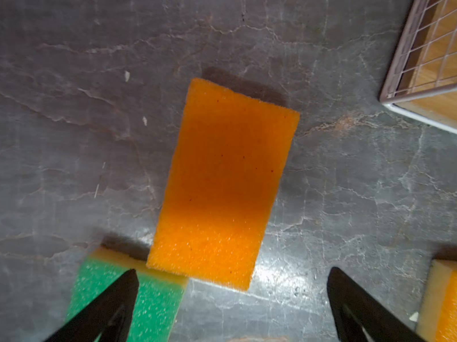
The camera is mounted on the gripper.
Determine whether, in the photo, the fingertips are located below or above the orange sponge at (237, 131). Below.
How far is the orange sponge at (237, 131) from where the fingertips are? 77 millimeters.
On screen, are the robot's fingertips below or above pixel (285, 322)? Above.
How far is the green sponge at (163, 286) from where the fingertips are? 61 millimeters.
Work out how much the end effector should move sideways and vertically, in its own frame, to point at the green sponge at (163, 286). Left 45 millimeters / down 35 millimeters.
